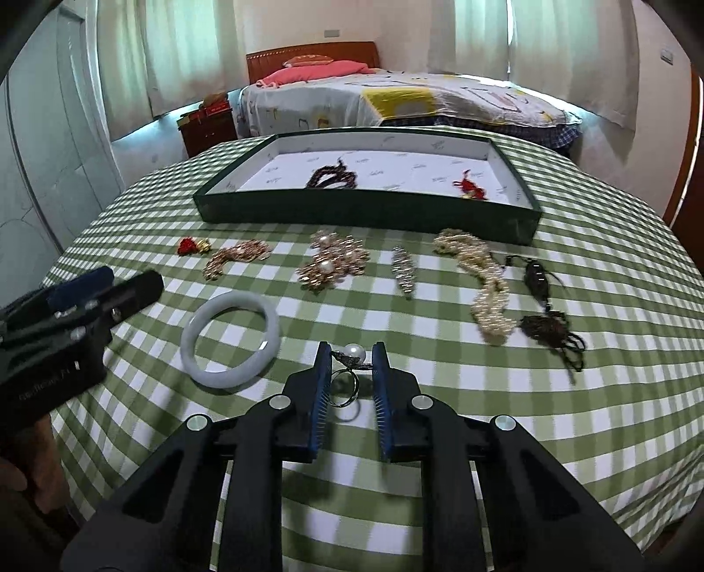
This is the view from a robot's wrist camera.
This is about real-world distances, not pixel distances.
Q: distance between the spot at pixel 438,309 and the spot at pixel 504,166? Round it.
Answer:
Roughly 22 cm.
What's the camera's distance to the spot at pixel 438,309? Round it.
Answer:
The depth is 16 cm.
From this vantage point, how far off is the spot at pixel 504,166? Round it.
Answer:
Its depth is about 26 cm.
